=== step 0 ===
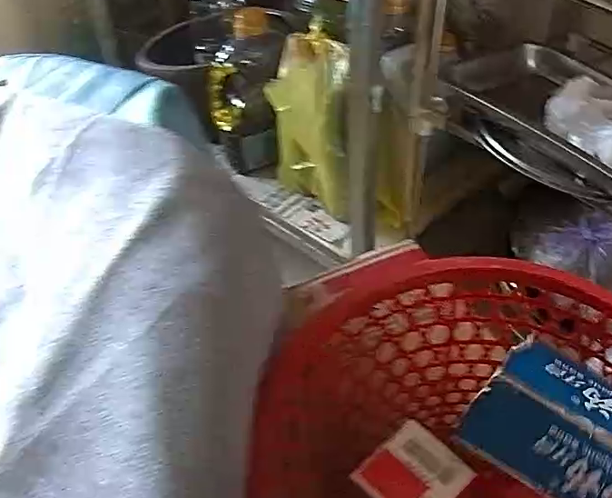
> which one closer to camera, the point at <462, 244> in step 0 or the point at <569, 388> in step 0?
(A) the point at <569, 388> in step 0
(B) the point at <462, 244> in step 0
(A) the point at <569, 388> in step 0
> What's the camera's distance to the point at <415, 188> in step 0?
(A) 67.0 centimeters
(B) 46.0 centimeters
(A) 67.0 centimeters
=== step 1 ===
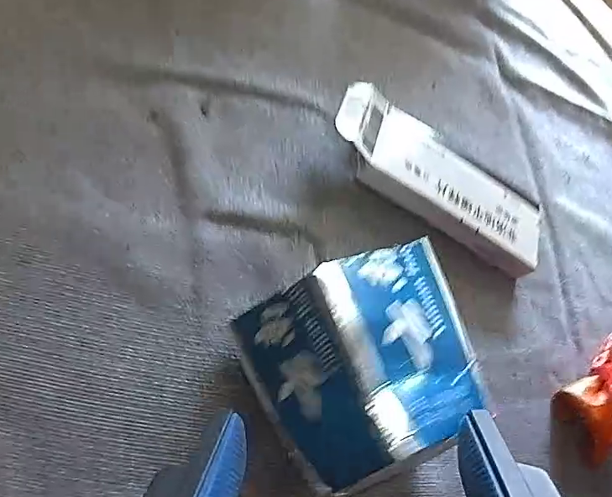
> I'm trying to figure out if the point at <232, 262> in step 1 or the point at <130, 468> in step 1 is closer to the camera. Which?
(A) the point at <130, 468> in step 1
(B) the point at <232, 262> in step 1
(A) the point at <130, 468> in step 1
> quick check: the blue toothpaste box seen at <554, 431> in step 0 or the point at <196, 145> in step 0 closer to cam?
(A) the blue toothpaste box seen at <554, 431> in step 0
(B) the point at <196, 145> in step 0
(A) the blue toothpaste box seen at <554, 431> in step 0
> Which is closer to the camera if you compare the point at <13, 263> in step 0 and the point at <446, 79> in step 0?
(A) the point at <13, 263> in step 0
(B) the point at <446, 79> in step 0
(A) the point at <13, 263> in step 0
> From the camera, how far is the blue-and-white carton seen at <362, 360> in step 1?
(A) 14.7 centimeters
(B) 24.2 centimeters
(A) 14.7 centimeters
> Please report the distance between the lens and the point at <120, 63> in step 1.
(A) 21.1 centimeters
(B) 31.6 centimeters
(A) 21.1 centimeters
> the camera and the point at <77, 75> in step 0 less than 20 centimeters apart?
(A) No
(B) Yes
(A) No
